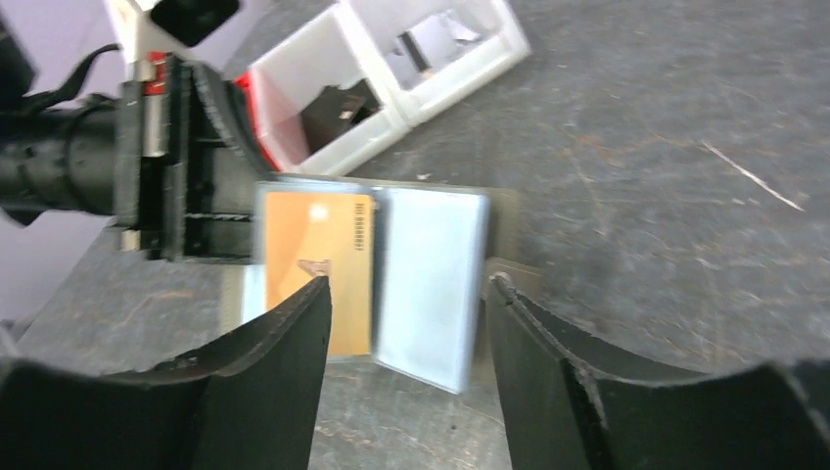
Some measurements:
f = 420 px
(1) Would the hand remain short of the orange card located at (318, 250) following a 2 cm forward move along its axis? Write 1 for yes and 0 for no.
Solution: 1
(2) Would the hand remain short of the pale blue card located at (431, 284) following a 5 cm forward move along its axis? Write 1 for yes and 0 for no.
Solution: 0
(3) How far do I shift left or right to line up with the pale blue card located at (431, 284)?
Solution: Roughly 1.0 cm to the right for the pale blue card located at (431, 284).
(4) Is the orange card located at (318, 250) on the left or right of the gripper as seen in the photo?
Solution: Should be left.
